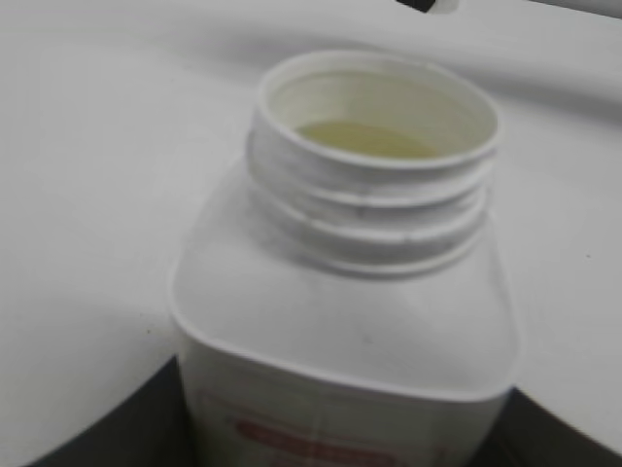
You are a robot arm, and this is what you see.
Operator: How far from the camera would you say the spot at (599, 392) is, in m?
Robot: 0.141 metres
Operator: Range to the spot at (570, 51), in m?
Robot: 0.326 metres
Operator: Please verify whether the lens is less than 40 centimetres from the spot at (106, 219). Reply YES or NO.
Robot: YES
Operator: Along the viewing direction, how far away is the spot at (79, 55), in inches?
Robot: 10.0 inches
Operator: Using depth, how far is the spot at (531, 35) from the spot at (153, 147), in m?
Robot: 0.278 metres
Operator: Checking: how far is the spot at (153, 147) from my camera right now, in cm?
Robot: 20.5 centimetres
